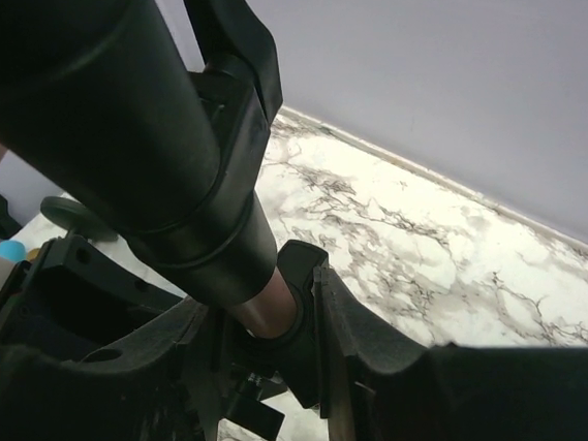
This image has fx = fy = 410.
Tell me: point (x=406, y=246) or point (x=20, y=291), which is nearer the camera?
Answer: Point (x=20, y=291).
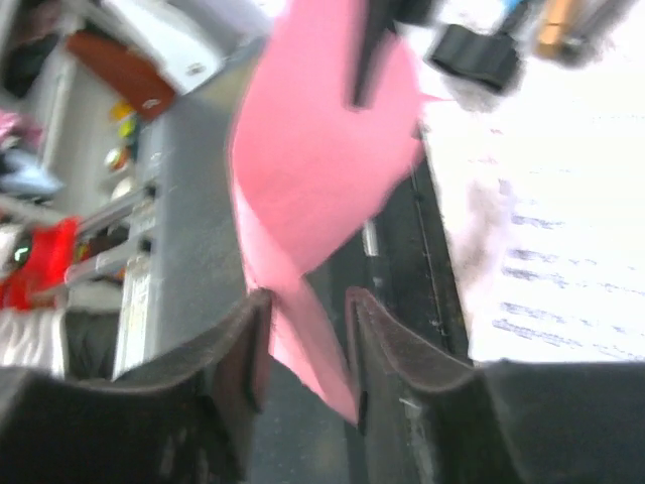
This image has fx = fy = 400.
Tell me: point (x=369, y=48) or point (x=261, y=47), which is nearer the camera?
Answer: Point (x=369, y=48).
